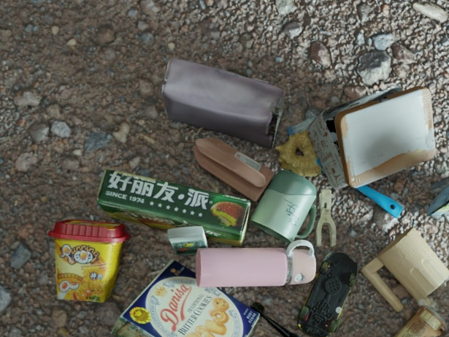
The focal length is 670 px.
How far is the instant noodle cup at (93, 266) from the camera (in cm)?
110.4
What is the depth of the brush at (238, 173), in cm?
116.5
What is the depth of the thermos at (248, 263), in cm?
112.9
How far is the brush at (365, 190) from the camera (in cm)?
120.0
